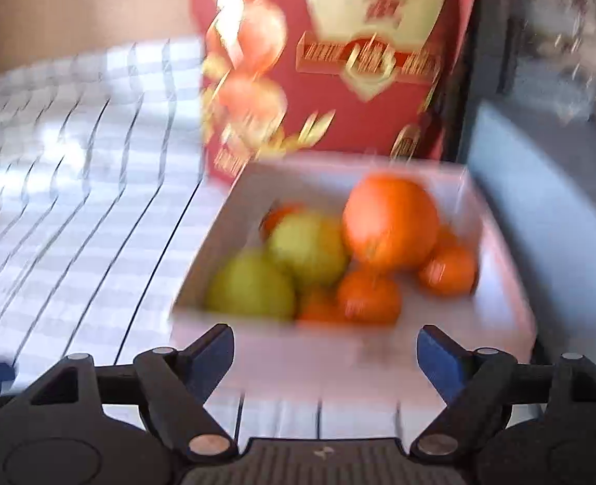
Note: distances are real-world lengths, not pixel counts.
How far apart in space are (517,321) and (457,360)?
0.13m

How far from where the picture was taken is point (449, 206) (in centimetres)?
33.4

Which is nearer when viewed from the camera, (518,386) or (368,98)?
(518,386)

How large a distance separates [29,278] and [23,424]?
0.34 m

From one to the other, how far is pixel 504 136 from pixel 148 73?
400 millimetres

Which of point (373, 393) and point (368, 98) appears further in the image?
point (368, 98)

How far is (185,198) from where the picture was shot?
420 mm

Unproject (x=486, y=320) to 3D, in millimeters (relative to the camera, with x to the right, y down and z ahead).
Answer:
(129, 54, 241)

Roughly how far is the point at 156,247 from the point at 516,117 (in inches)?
13.58

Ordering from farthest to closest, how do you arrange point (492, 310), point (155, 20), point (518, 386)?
1. point (155, 20)
2. point (492, 310)
3. point (518, 386)

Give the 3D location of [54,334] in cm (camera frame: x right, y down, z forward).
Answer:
(-19.6, 7.3, 26.2)

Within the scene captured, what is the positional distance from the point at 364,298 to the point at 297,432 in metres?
0.09

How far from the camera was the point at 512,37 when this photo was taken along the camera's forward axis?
299 millimetres

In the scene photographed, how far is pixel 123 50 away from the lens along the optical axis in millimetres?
408

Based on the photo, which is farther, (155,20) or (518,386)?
(155,20)

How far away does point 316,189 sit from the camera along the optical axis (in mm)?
346

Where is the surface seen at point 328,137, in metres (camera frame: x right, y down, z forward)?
(0.026, -0.093, 0.335)

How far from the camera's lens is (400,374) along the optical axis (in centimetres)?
18.9

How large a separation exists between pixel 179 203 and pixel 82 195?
0.14m

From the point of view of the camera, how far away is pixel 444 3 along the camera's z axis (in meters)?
0.26

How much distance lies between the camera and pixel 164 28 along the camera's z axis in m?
0.39

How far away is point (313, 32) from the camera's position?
0.950 feet

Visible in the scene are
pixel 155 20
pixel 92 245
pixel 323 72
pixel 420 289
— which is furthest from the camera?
pixel 155 20
